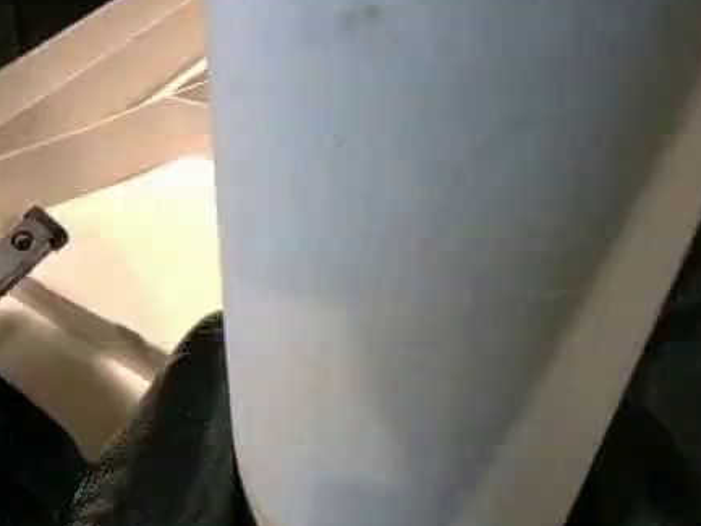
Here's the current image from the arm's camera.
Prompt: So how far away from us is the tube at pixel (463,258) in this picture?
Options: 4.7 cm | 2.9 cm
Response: 4.7 cm

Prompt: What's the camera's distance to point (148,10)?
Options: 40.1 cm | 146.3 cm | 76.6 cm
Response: 40.1 cm

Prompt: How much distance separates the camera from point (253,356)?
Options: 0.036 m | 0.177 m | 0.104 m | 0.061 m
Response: 0.061 m

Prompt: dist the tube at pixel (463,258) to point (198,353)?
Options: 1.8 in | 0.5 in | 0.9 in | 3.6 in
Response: 1.8 in

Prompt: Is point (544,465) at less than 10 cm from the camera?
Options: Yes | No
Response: Yes

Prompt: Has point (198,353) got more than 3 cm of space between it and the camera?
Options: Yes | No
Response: Yes

